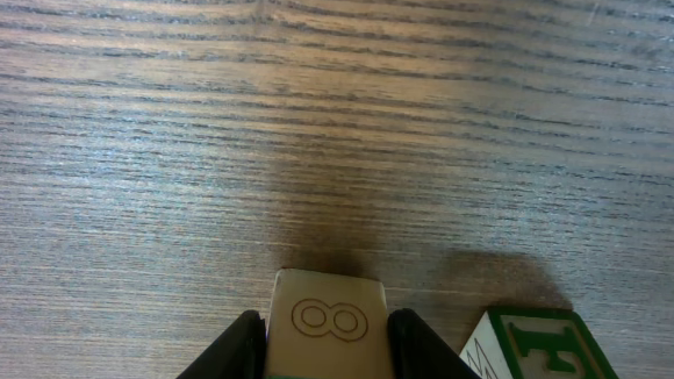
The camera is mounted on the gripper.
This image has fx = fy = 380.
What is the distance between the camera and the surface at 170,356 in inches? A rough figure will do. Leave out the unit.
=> 5
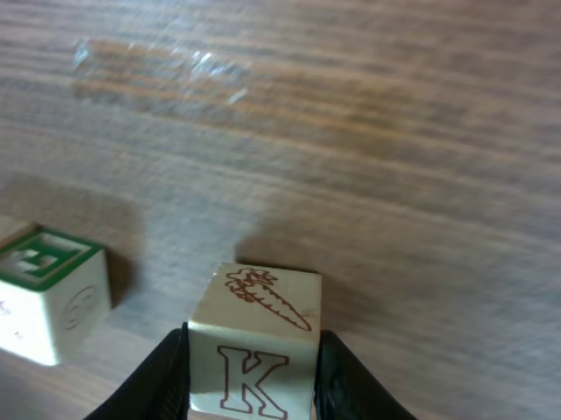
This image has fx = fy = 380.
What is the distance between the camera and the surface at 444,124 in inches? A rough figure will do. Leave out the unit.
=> 3
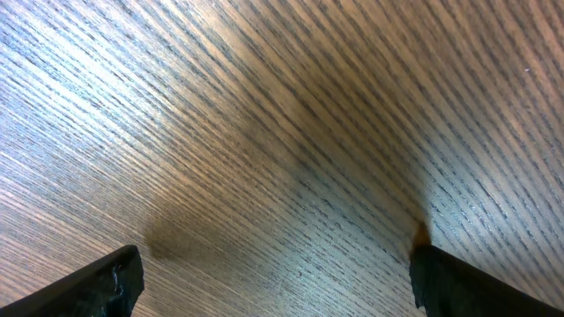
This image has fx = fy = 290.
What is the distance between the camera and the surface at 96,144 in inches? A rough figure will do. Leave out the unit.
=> 3
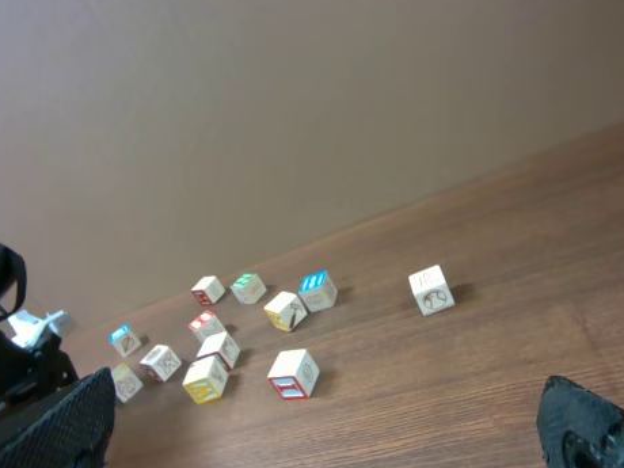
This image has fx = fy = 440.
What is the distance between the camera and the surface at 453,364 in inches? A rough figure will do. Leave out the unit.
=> 13
